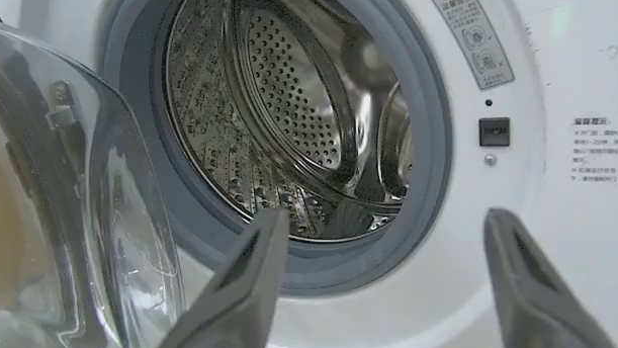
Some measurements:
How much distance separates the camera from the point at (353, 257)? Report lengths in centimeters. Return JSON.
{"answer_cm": 46.1}
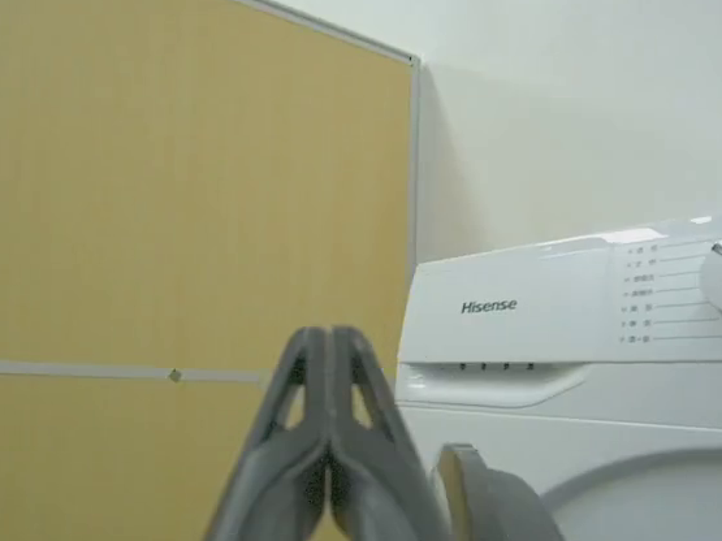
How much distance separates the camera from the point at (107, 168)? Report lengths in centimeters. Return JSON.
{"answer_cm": 99.1}
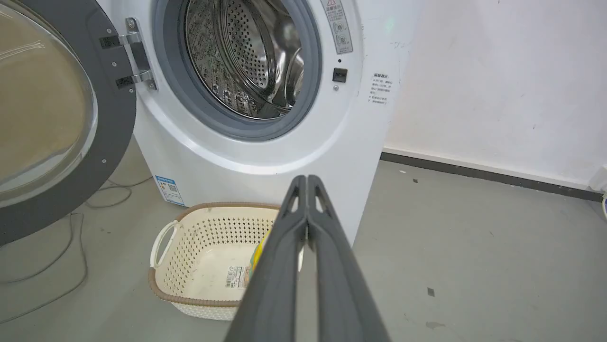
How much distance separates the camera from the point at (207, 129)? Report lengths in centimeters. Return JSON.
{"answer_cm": 54.6}
